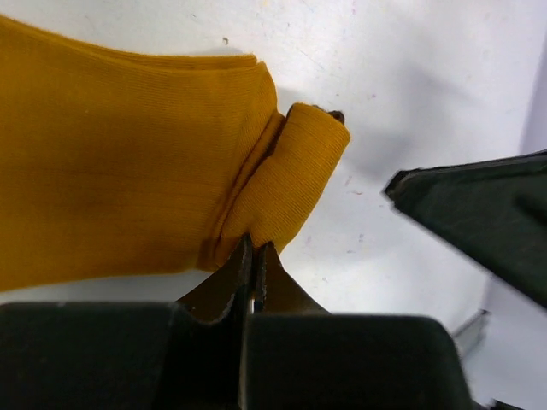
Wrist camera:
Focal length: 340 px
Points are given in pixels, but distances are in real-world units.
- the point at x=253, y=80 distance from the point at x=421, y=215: 0.091 m
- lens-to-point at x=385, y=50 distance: 0.228 m
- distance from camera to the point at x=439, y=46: 0.281 m
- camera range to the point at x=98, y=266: 0.124 m
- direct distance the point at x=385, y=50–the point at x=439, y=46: 0.089 m
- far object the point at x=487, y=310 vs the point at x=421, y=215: the point at x=487, y=310
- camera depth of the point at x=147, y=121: 0.123 m
